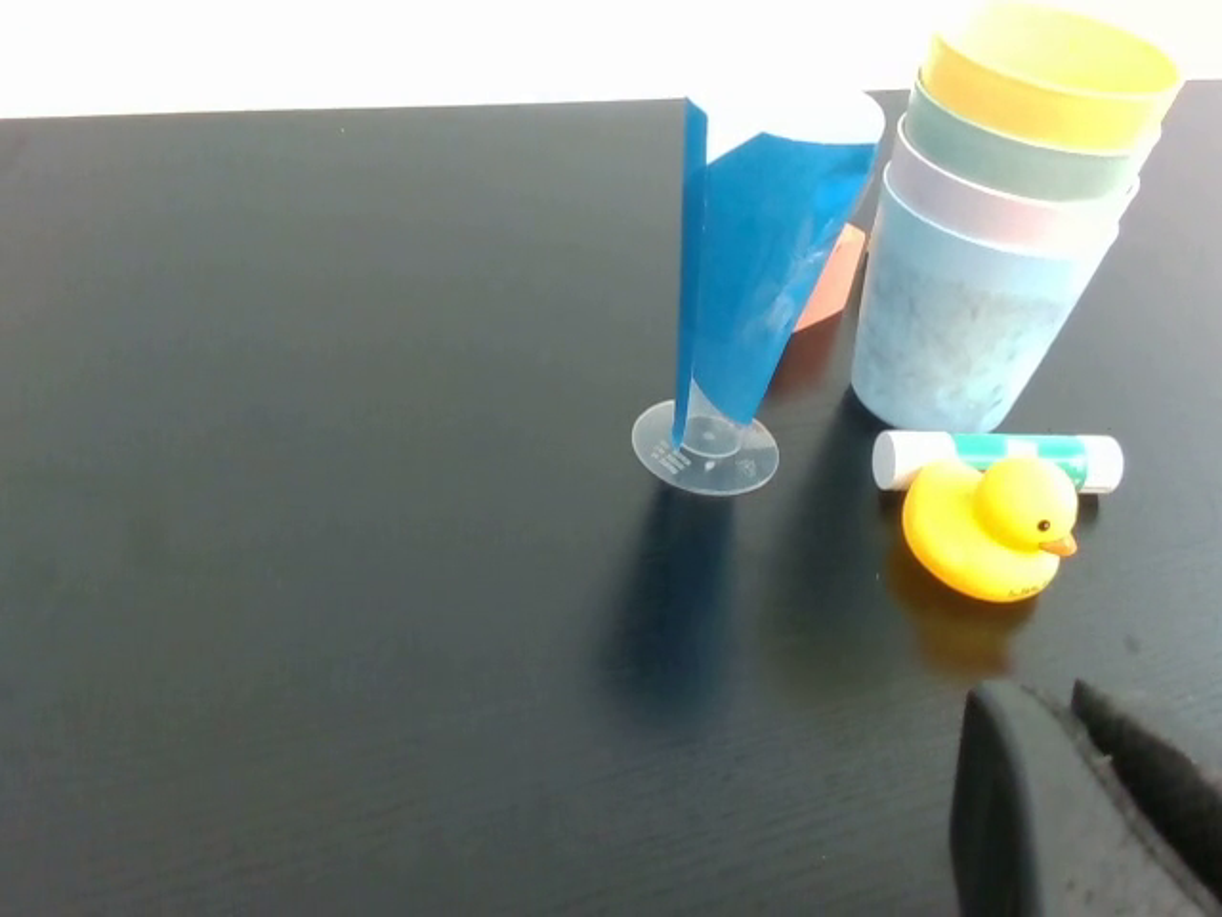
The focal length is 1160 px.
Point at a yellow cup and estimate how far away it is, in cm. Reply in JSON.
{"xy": [1066, 90], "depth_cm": 33.5}
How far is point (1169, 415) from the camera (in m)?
0.483
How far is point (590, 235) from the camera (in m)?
0.553
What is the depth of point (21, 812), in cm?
27.8
